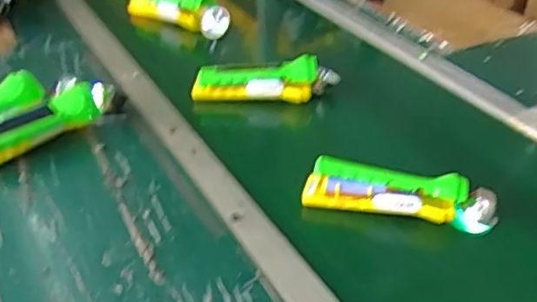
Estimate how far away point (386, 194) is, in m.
0.57
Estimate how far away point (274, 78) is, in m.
0.75
